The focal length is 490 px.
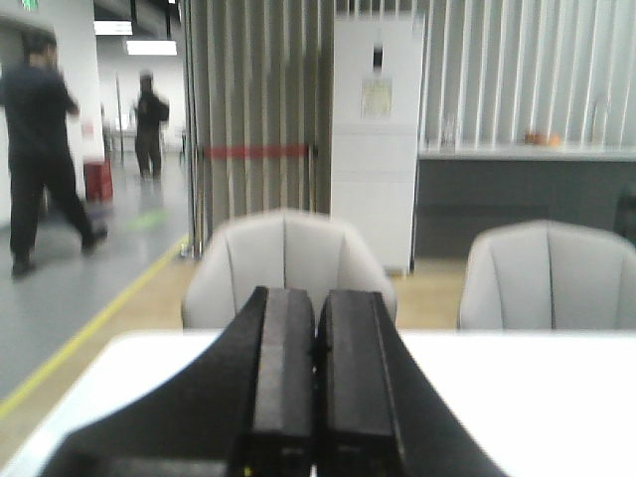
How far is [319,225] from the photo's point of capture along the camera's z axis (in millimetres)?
1255

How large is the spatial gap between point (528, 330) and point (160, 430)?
1189 millimetres

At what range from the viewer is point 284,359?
88mm

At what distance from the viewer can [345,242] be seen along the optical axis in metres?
1.223

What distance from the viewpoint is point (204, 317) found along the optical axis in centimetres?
108.6

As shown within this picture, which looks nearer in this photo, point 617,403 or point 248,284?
point 617,403

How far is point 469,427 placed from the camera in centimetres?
66.8

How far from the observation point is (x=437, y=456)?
67 millimetres

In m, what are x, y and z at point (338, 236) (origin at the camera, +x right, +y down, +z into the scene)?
(0.050, 0.050, 1.233)

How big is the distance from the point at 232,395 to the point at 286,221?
1188 millimetres

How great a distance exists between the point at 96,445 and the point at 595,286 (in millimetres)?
1242

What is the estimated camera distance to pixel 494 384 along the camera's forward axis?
77.6 cm

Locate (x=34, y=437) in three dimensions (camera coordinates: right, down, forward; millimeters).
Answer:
(-359, 280, 619)

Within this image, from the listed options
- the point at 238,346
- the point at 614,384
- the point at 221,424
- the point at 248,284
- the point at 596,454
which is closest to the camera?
the point at 221,424

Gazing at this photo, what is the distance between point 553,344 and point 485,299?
189 millimetres

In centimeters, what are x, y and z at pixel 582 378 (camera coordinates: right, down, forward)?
(42.7, 26.2, 79.4)

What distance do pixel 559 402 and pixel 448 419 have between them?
0.773 meters

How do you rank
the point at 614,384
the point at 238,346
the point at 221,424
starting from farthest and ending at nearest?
1. the point at 614,384
2. the point at 238,346
3. the point at 221,424

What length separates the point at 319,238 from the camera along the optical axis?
4.043 ft

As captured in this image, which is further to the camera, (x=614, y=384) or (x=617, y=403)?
(x=614, y=384)

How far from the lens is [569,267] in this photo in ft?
3.729

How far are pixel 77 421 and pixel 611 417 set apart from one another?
738 millimetres

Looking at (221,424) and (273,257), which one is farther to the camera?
(273,257)
